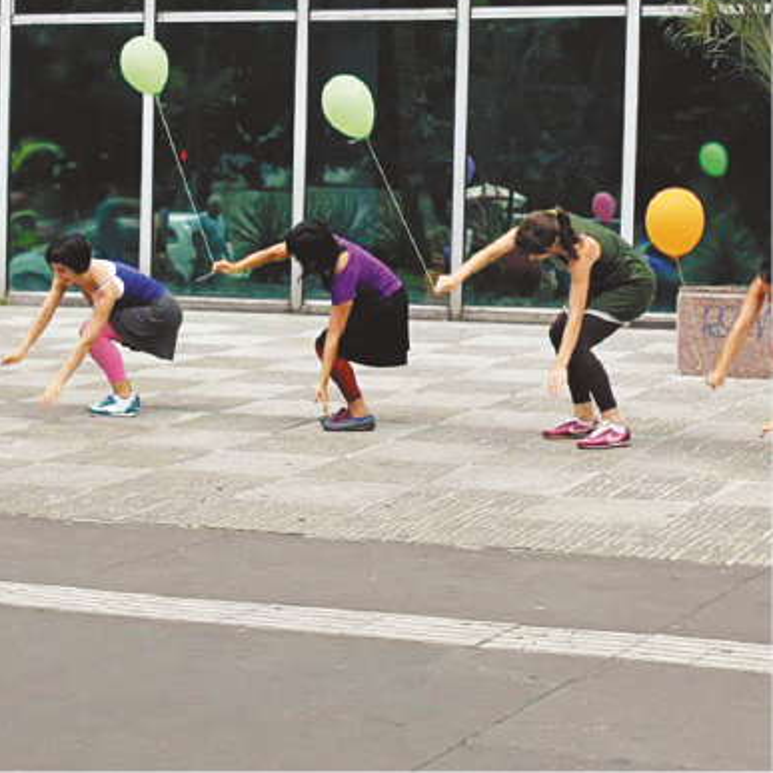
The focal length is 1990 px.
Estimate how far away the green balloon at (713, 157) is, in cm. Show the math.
Edge pixels: (713, 141), (713, 177)
Actual span ≈ 36.0 cm
Span in pixels = 177 − 141 = 36 px
Distance from the camera = focal length × actual span ÷ span in pixels = 1990 × 36.0 ÷ 36 = 1990.0 cm
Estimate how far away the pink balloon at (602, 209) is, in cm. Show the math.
Edge pixels: (604, 191), (604, 223)
Actual span ≈ 32.9 cm
Span in pixels = 223 − 191 = 32 px
Distance from the camera = focal length × actual span ÷ span in pixels = 1990 × 32.9 ÷ 32 = 2046.0 cm
